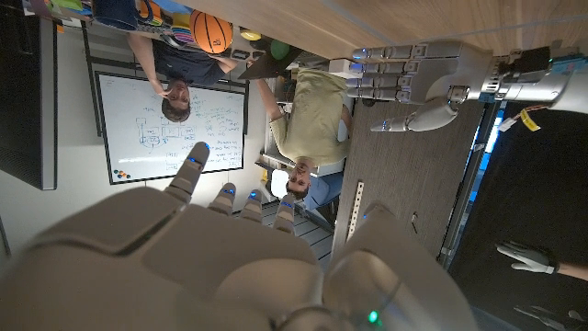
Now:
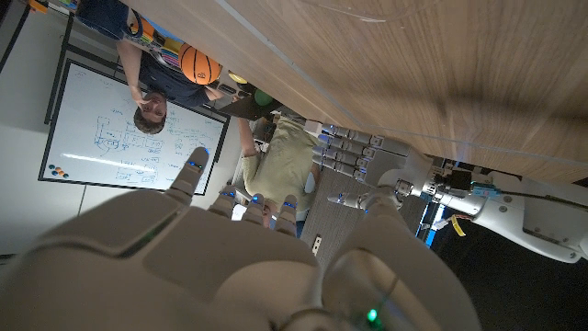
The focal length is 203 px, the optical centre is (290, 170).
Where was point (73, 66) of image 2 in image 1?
[101, 77]
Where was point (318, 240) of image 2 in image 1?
[360, 185]
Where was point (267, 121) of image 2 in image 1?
[285, 79]
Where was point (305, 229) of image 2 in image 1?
[346, 176]
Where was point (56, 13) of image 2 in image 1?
[71, 29]
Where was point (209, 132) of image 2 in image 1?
[233, 107]
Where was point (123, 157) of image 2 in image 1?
[167, 150]
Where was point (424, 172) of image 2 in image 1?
[483, 67]
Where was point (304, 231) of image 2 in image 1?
[345, 178]
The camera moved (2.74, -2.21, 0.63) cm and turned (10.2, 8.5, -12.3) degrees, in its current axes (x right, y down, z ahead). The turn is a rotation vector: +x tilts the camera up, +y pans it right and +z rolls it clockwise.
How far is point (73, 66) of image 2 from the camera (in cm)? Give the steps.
In image 1: (101, 77)
Lens distortion: small, but non-square pixels can throw off triangulation
Depth by eye ≈ 134.9 cm
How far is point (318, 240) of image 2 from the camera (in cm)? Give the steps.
In image 1: (360, 185)
Lens distortion: small
Without the rotation = (360, 185) rotated by (-10.2, -8.5, 12.3) degrees = (321, 232)
Disparity in y = 232 - 240 = -8 px, too small to triangulate
Depth by eye ≈ 151.4 cm
